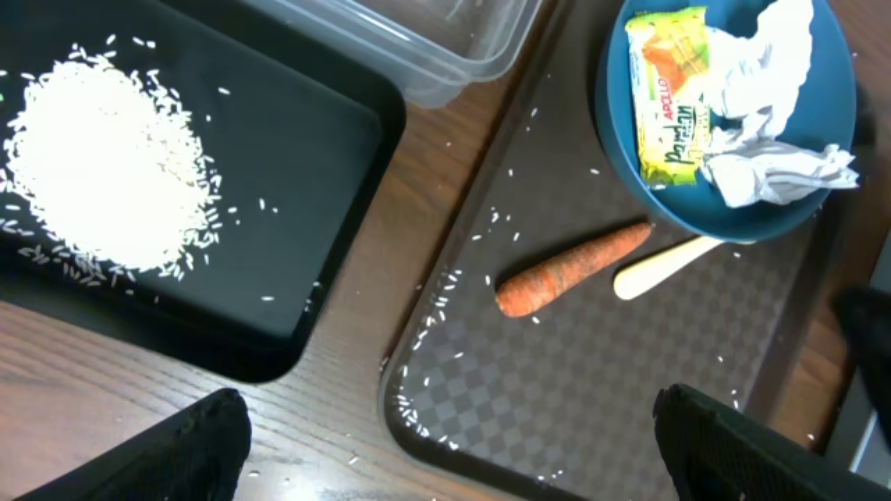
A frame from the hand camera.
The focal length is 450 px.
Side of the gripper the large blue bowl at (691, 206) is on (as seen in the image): right
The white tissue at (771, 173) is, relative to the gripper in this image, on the right.
